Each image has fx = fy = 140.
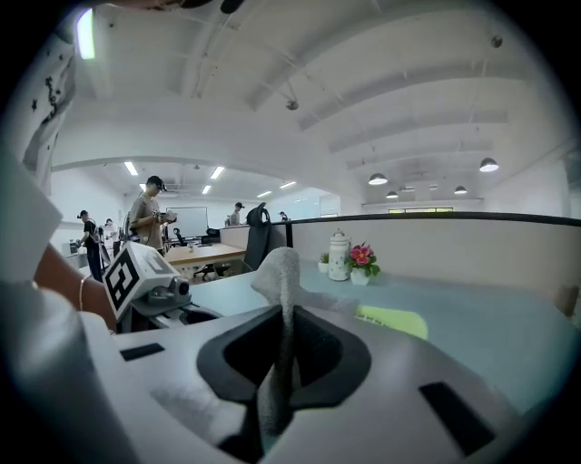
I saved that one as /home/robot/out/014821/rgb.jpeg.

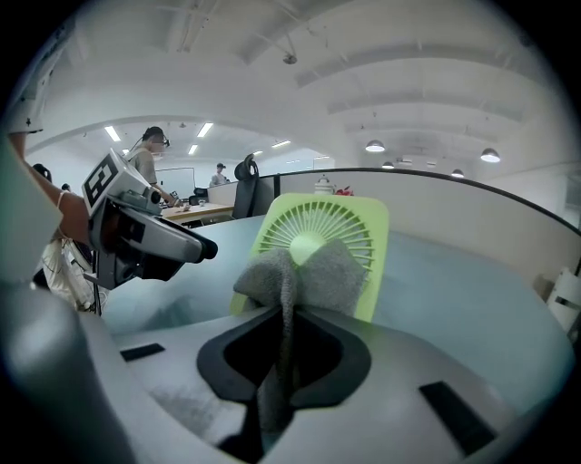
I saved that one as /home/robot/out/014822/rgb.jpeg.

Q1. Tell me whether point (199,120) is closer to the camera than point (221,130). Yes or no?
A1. Yes

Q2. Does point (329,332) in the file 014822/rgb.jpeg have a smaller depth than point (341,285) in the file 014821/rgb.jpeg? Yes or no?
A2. Yes

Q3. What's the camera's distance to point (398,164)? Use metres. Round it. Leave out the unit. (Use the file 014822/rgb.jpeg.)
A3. 4.23

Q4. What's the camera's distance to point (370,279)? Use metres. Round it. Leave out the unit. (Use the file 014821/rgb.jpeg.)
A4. 0.46

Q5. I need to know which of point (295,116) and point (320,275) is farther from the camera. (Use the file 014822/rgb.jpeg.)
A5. point (295,116)

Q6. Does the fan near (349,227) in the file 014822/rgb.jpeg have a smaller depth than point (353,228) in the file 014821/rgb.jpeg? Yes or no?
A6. Yes

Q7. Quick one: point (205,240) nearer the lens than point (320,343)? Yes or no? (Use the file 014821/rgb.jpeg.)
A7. No

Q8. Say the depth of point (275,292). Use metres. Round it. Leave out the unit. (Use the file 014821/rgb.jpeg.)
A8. 0.11

